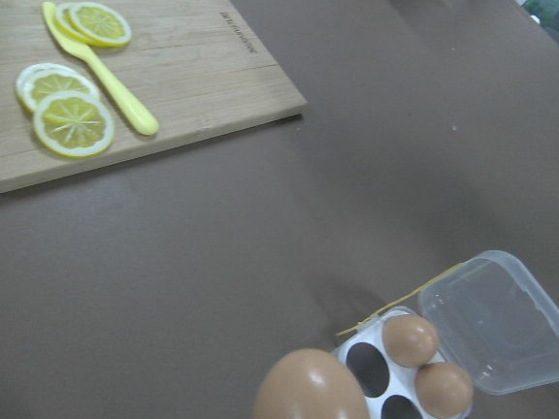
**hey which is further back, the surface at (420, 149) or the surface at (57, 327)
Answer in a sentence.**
Measured from the camera, the farther of the surface at (420, 149) and the surface at (57, 327) is the surface at (420, 149).

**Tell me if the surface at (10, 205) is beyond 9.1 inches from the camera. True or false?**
true

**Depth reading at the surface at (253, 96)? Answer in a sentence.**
The surface at (253, 96) sits 19.3 inches from the camera.

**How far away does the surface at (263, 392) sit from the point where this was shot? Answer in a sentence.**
The distance between the lens and the surface at (263, 392) is 6.1 inches.

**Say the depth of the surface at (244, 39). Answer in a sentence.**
The surface at (244, 39) has a depth from the camera of 21.2 inches.

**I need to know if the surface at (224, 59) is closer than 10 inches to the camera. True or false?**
false

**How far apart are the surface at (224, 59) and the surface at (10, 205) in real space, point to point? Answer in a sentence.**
The straight-line distance between the surface at (224, 59) and the surface at (10, 205) is 10.8 inches.

